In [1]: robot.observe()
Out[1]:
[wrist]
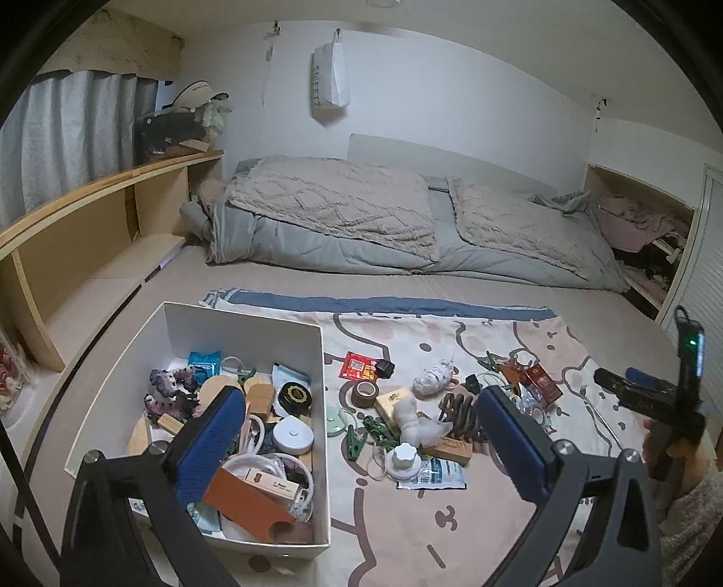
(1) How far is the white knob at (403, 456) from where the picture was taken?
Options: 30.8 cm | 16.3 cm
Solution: 30.8 cm
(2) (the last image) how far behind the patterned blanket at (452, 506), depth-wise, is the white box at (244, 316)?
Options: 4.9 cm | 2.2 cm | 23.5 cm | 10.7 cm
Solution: 10.7 cm
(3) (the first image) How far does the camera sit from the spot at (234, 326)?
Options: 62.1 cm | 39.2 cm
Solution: 39.2 cm
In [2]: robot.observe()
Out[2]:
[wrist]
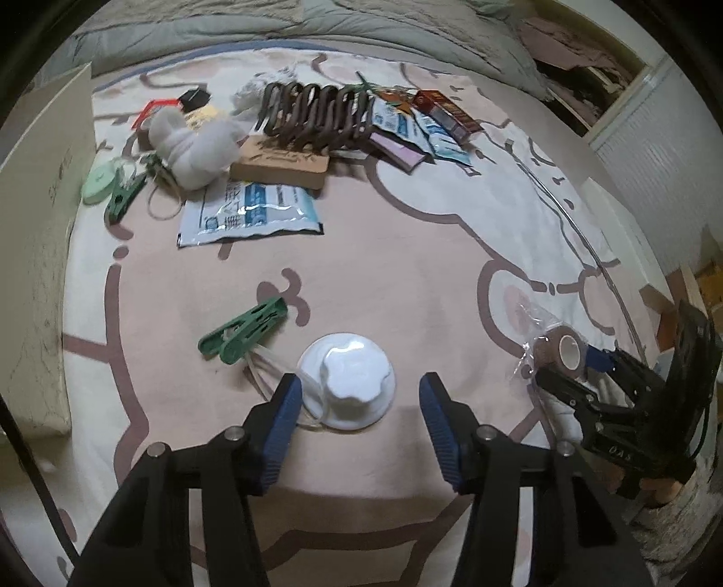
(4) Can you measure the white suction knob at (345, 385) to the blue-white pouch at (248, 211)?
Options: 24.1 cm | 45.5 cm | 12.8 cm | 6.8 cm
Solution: 12.8 cm
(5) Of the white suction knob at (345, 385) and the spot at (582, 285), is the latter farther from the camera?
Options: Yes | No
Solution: Yes
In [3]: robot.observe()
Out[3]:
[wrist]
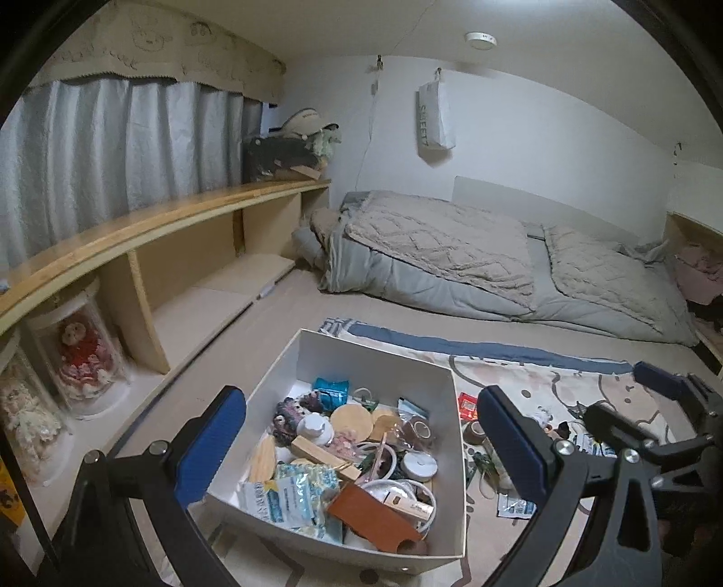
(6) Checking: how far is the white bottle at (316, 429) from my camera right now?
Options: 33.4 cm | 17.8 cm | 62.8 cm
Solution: 33.4 cm
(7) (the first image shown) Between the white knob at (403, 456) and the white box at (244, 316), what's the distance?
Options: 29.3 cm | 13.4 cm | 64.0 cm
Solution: 29.3 cm
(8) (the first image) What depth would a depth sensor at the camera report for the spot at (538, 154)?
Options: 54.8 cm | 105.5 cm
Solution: 105.5 cm
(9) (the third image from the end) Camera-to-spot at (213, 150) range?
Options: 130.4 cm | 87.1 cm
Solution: 87.1 cm
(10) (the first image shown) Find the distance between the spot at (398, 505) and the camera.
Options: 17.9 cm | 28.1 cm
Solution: 28.1 cm
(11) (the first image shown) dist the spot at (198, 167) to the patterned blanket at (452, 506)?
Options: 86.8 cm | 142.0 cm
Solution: 142.0 cm
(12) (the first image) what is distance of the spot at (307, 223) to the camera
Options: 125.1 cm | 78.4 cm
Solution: 78.4 cm
